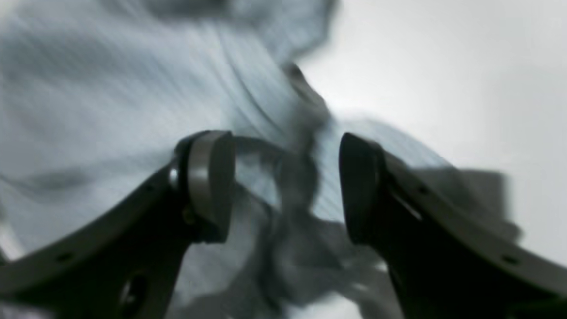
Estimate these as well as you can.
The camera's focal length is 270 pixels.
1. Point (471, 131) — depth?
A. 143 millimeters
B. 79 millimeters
A. 143 millimeters
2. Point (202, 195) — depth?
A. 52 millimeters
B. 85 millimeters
B. 85 millimeters
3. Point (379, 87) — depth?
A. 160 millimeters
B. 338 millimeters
A. 160 millimeters
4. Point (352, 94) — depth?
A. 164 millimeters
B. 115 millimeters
A. 164 millimeters
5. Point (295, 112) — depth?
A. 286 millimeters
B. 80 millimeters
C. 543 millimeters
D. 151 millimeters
D. 151 millimeters
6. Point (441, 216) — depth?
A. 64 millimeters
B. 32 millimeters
A. 64 millimeters
